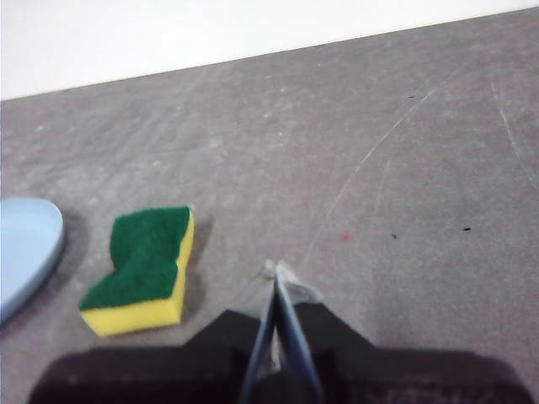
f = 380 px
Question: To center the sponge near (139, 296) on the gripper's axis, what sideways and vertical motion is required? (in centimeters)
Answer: Left 9 centimeters; down 8 centimeters

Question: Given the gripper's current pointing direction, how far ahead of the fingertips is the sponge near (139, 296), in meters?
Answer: About 0.10 meters

